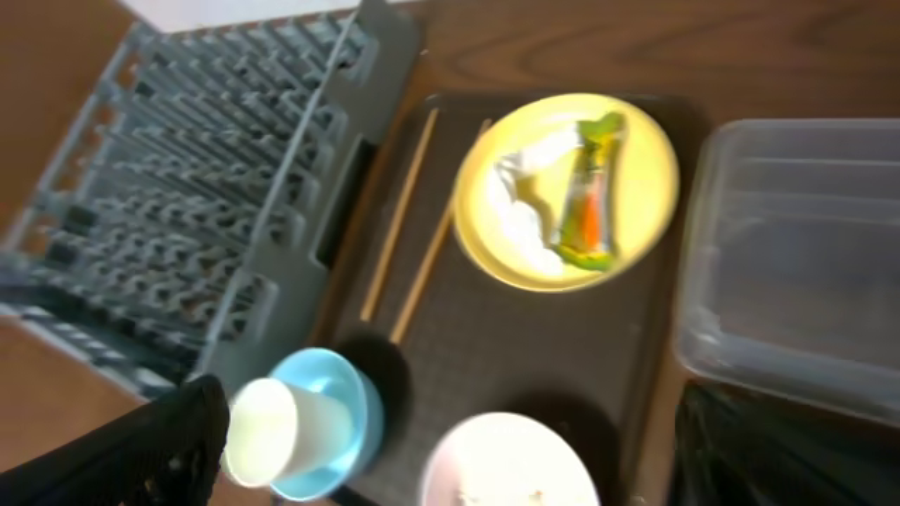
jaws-to-cup translation ... 11 centimeters to the left, then 18 centimeters down, then 18 centimeters forward
gap fingertips the black tray at (542,356) ... 28 centimeters
